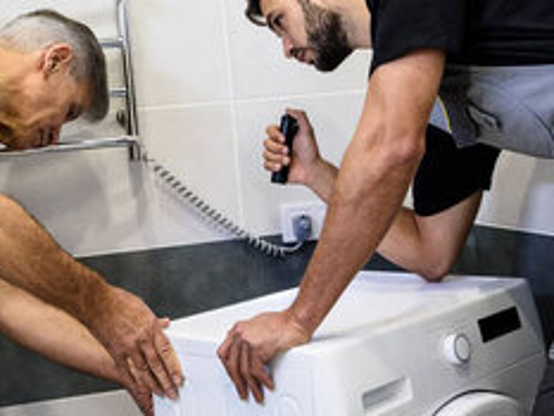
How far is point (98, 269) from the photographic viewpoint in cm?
224

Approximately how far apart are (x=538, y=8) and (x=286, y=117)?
0.79 meters

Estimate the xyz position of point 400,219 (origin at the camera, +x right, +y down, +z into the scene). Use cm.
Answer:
(26, 2, 199)

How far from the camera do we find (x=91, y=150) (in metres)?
2.24

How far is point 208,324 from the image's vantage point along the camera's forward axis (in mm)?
1695

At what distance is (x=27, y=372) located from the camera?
2217mm

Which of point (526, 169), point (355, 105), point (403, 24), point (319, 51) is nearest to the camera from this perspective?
point (403, 24)

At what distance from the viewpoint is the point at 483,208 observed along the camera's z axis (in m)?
2.24

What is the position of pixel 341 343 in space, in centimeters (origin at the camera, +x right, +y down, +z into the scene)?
(10, 21, 145)

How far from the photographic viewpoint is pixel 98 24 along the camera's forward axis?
2.22 metres

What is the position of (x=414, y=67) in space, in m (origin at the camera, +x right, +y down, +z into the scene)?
(0.20, -0.21, 1.38)

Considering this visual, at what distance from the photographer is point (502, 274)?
2.18 metres

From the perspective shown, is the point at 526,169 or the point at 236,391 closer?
the point at 236,391

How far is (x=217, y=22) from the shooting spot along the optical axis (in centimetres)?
231

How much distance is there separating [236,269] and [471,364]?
85 cm

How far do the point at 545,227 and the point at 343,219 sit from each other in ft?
2.26

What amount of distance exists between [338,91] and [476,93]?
0.93m

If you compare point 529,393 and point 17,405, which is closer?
point 529,393

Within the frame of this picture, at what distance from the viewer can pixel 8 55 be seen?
1.76 m

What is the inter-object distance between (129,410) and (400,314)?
94 centimetres

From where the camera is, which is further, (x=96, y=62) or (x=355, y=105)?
(x=355, y=105)

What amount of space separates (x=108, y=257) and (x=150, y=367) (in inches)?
24.7

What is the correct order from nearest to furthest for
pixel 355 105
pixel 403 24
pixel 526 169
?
pixel 403 24, pixel 526 169, pixel 355 105
